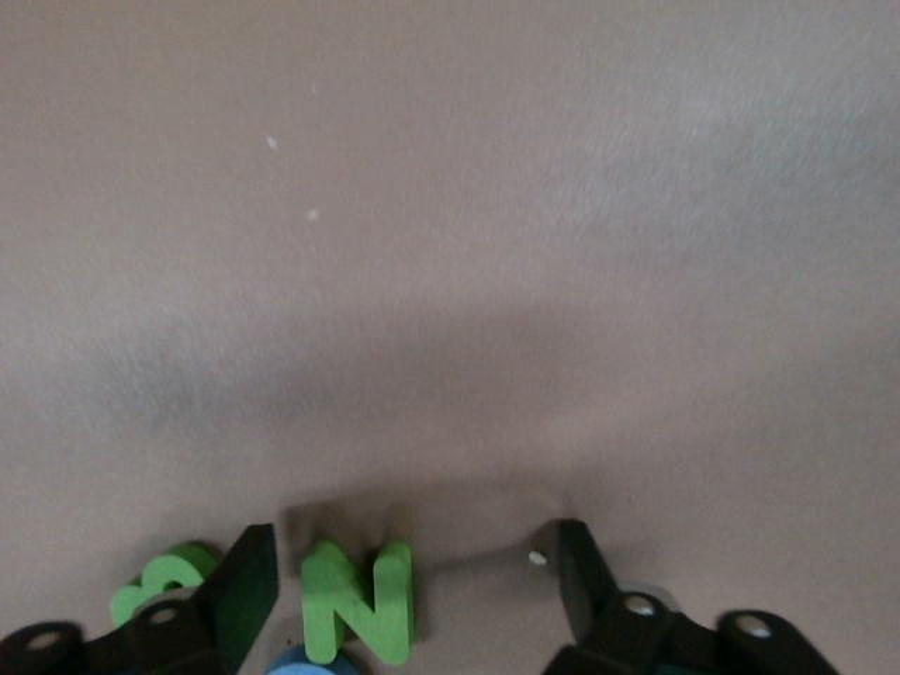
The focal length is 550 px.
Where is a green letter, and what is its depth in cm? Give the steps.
Pixel: (339, 598)
Endpoints: (303, 603), (411, 603)
Size in pixels = 411 - 303 = 108 px
Physical size: about 3.0 cm
Depth = focal length * physical size / size in pixels = 550 * 3.0 / 108 = 15.3 cm
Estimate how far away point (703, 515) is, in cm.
14.5
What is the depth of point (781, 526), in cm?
14.4
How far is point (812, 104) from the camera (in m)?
0.133
